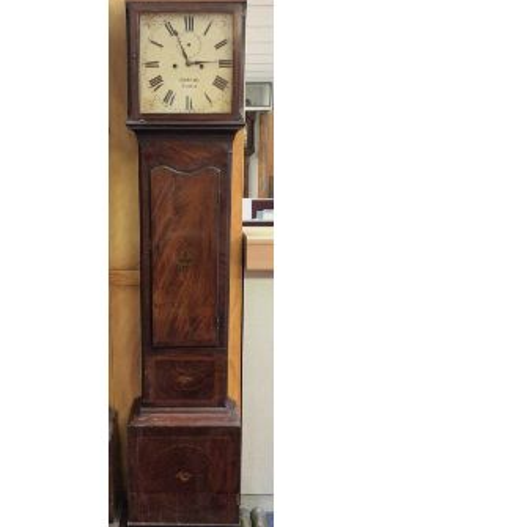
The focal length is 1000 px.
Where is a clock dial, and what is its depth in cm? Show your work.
Pixel: (186, 63)
Endpoints: (183, 112), (187, 13)
Size in the image = √((187 - 183)² + (112 - 13)²) = 99 px
Physical size ≈ 35.9 cm
Distance = focal length × physical size / size in the image = 1000 × 35.9 / 99 = 362.6 cm
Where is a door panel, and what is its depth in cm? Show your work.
Pixel: (184, 255)
Endpoints: (184, 345), (186, 172)
Size in the image = √((186 - 184)² + (345 - 172)²) = 173 px
Physical size ≈ 63.2 cm
Distance = focal length × physical size / size in the image = 1000 × 63.2 / 173 = 365.3 cm
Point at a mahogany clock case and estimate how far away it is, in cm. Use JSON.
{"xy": [183, 285], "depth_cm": 365.7}
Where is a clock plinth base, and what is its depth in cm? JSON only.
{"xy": [183, 469], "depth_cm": 369.9}
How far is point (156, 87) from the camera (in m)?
3.62
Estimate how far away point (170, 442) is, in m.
3.70
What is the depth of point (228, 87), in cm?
360.6
